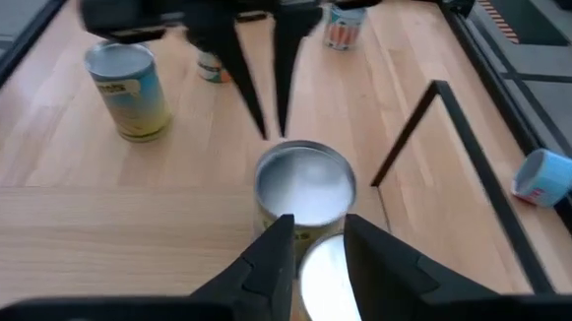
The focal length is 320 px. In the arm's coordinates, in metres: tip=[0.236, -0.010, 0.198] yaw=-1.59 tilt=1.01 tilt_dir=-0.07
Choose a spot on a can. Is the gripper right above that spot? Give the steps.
Can: at (118, 63)
Spot straight below the gripper: (300, 292)
Error right in the picture ≈ -0.182 m
Error up in the picture ≈ 0.239 m
Picture right, in the arm's axes = (cos(yaw), sin(yaw)) = (cos(-1.59), sin(-1.59)) = (-0.019, -1.000)
Picture up, in the arm's axes = (-sin(yaw), cos(yaw)) = (1.000, -0.019)
Move = error right * picture right + error up * picture up = -0.182 * (-0.019, -1.000) + 0.239 * (1.000, -0.019) = (0.242, 0.177) m
Target = tip + move = (0.236, -0.010) + (0.242, 0.177) = (0.478, 0.167) m
Length of the move = sqrt(0.242^2 + 0.177^2) = 0.300 m
Lined up (within 0.02 m)? 0.300 >= 0.02, so no
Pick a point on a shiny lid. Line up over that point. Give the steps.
Shiny lid: at (328, 300)
Spot straight below the gripper: (300, 292)
Error right in the picture ≈ 0.015 m
Error up in the picture ≈ -0.003 m
Picture right, in the arm's axes = (cos(yaw), sin(yaw)) = (cos(-1.59), sin(-1.59)) = (-0.019, -1.000)
Picture up, in the arm's axes = (-sin(yaw), cos(yaw)) = (1.000, -0.019)
Move = error right * picture right + error up * picture up = 0.015 * (-0.019, -1.000) + (-0.003) * (1.000, -0.019) = (-0.003, -0.015) m
Target = tip + move = (0.236, -0.010) + (-0.003, -0.015) = (0.233, -0.025) m
Length of the move = sqrt((-0.003)^2 + (-0.015)^2) = 0.015 m
Lined up to begin with (within 0.02 m)? 0.015 < 0.02, so yes
